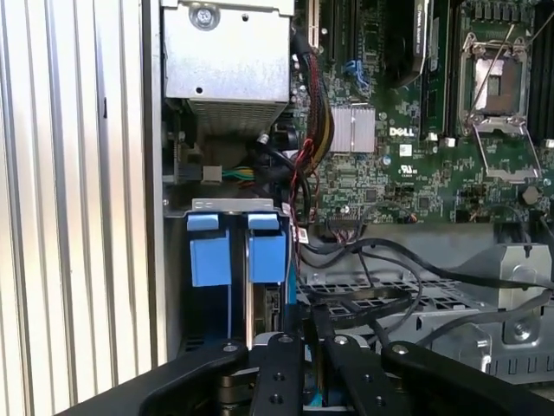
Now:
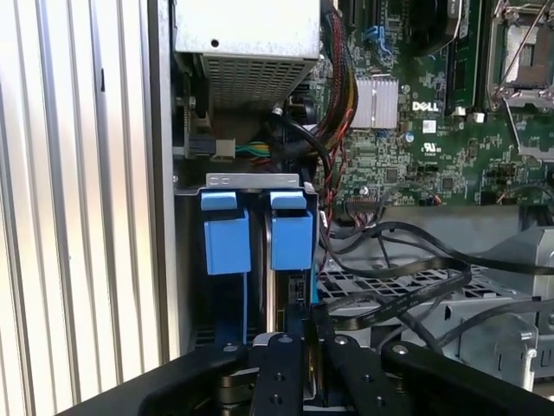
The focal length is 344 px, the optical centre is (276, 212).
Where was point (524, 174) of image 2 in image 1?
[496, 194]
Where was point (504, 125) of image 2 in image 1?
[475, 149]
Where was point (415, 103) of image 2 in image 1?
[391, 129]
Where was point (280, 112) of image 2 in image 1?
[265, 139]
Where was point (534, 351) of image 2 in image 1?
[489, 357]
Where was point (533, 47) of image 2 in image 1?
[500, 78]
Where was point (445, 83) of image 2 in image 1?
[419, 111]
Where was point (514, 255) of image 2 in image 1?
[482, 270]
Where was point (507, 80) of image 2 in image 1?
[477, 107]
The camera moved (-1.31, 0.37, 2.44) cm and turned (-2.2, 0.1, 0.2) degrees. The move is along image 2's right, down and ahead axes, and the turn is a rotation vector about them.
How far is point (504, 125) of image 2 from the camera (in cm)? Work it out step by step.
In image 1: (475, 149)
Lens distortion: small
Without the rotation = (475, 149) rotated by (2.2, -0.1, -0.2) degrees = (476, 135)
Parallax in x = 476 - 504 = -28 px
Pixels from centre = 476 - 276 = 200 px
Depth = (focal length * move right - pixels from centre * move ahead) / parallax = (344 * (-1.31) - 200 * 2.44) / (-28) = (-450.64 - 488) / (-28) = -938.64 / (-28) = 33.5 cm
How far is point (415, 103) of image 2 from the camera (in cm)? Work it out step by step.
In image 1: (391, 129)
Lens distortion: small
Without the rotation = (391, 129) rotated by (2.2, -0.1, -0.2) degrees = (391, 115)
Parallax in x = 391 - 415 = -24 px
Pixels from centre = 391 - 276 = 115 px
Depth = (focal length * move right - pixels from centre * move ahead) / parallax = (344 * (-1.31) - 115 * 2.44) / (-24) = (-450.64 - 280.6) / (-24) = -731.24 / (-24) = 30.5 cm
